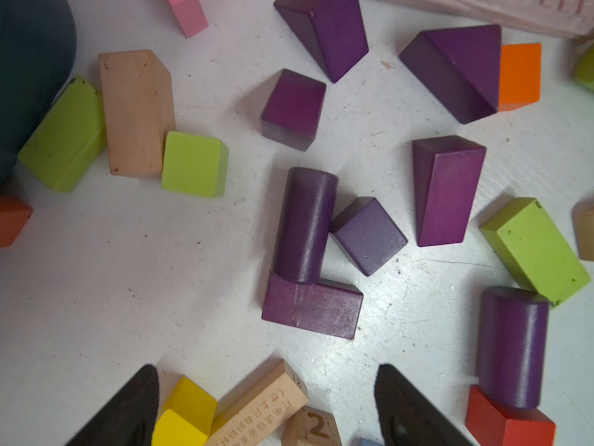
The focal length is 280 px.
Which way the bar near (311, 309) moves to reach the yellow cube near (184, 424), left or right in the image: left.
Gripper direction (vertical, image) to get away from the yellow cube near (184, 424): up.
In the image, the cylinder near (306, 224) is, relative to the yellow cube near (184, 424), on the right.
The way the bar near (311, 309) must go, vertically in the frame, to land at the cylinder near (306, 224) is up.
